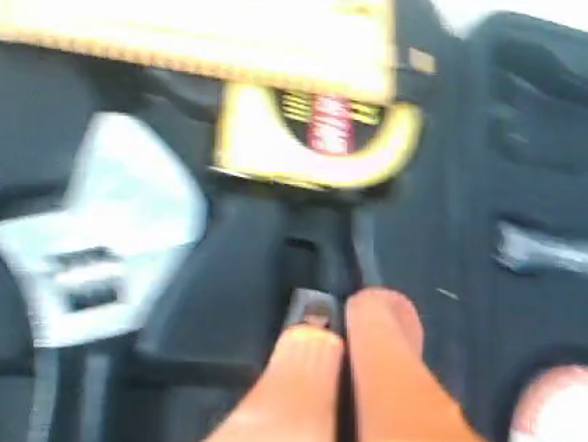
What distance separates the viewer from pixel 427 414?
8.1 cm

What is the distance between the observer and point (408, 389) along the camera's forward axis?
8.7cm

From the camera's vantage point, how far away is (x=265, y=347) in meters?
0.194

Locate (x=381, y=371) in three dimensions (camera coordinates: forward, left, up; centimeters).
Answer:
(9.1, -1.1, -2.0)

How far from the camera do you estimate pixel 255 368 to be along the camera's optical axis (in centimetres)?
19.2

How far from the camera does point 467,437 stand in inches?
3.05

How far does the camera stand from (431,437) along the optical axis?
7.7 centimetres

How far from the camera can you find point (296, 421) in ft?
0.263

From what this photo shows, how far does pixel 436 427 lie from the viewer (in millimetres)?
79

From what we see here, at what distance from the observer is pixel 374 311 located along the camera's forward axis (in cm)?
10.9
